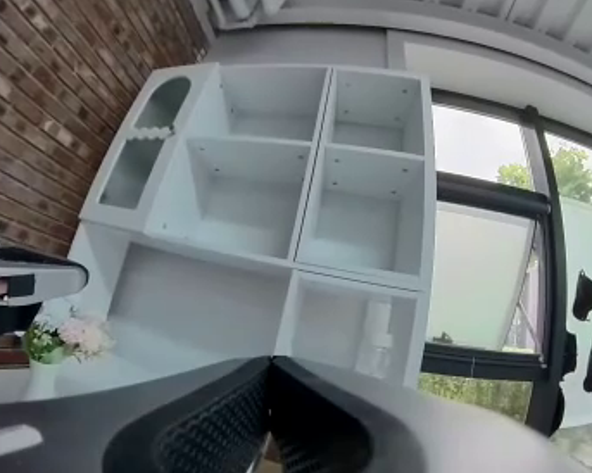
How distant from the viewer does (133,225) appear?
2.039 ft

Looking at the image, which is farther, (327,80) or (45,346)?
(327,80)

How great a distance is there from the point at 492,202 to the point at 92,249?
1.742m

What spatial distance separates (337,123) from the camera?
3.072ft

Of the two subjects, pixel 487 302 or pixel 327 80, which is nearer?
pixel 327 80

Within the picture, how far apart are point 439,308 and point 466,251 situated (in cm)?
33.3

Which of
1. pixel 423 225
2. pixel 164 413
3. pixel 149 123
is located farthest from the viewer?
pixel 149 123

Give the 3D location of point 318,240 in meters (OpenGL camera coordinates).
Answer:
(0.070, -0.013, -0.817)

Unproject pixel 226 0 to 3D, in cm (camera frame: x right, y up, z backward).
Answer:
(-34.0, 124.6, -105.9)

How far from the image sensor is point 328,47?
121.7 centimetres

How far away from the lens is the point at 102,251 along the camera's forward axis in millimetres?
766

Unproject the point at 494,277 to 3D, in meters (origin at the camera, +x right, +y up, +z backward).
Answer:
(1.051, -0.216, -1.212)

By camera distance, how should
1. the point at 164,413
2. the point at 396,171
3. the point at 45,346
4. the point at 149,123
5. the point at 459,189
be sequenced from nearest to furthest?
1. the point at 164,413
2. the point at 45,346
3. the point at 396,171
4. the point at 149,123
5. the point at 459,189

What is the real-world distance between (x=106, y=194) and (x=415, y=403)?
89.6cm

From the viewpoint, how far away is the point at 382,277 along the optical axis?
532 millimetres

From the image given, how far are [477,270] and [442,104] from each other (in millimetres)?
981

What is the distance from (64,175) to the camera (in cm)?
67.7

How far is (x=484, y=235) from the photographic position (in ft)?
4.122

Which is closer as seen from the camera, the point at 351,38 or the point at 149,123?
the point at 149,123

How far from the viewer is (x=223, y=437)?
0.244 ft

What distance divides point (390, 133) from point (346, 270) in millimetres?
625

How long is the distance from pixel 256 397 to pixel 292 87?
3.040 ft

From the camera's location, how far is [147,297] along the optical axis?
2.816 feet
